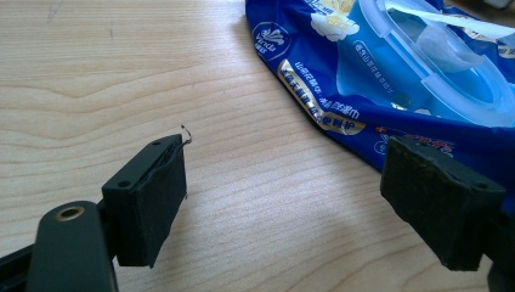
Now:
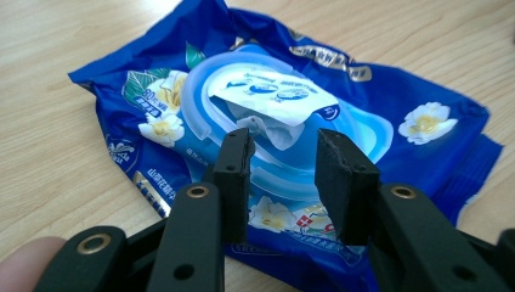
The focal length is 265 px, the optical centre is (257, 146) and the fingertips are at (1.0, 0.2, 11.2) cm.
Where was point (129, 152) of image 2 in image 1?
[276, 44]
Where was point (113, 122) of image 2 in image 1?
[281, 7]
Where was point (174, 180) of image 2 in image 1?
[319, 78]
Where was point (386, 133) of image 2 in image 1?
out of view
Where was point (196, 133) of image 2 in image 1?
[375, 30]
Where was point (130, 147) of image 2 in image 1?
[281, 39]
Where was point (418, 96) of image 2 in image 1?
out of view
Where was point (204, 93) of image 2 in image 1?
[379, 5]
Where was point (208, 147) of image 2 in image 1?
[379, 48]
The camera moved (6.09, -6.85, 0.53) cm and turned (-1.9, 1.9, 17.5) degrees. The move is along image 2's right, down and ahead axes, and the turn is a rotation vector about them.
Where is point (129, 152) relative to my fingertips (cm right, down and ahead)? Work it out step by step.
In image 1: (276, 44)
Lens distortion: small
With the camera's turn undone = (276, 44) rotated by (1.9, -1.9, -17.5) degrees = (234, 34)
Parallax in y = 34 - 152 = -118 px
Pixels from centre = 34 - 146 = -112 px
Depth = (focal length · move down - pixels from centre · move ahead) / parallax = (265 · (-6.85) - (-112) · 0.53) / (-118) = (-1815.25 - (-59.36)) / (-118) = -1755.89 / (-118) = 14.9 cm
Right of the camera = (x - centre x) · depth / focal length = (129 - 257) · 14.9 / 265 = -7.2 cm
Down from the camera = (y - centre y) · depth / focal length = (152 - 146) · 14.9 / 265 = 0.3 cm
From the fingertips = (right, down, depth) - fingertips = (-7.2, 0.3, 14.9) - (1.0, 0.2, 11.2) = (-8.2, 0.1, 3.7) cm
Between the fingers? no
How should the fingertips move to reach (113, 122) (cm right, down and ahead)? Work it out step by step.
In image 1: (281, 7)
Lens distortion: small
With the camera's turn undone = (281, 7) rotated by (1.9, -1.9, -17.5) degrees = (228, -4)
Parallax in y = -4 - 122 = -126 px
Pixels from centre = -4 - 146 = -150 px
Depth = (focal length · move down - pixels from centre · move ahead) / parallax = (265 · (-6.85) - (-150) · 0.53) / (-126) = (-1815.25 - (-79.5)) / (-126) = -1735.75 / (-126) = 13.8 cm
Right of the camera = (x - centre x) · depth / focal length = (113 - 257) · 13.8 / 265 = -7.5 cm
Down from the camera = (y - centre y) · depth / focal length = (122 - 146) · 13.8 / 265 = -1.2 cm
From the fingertips = (right, down, depth) - fingertips = (-7.5, -1.2, 13.8) - (1.0, 0.2, 11.2) = (-8.5, -1.4, 2.6) cm
Between the fingers? no
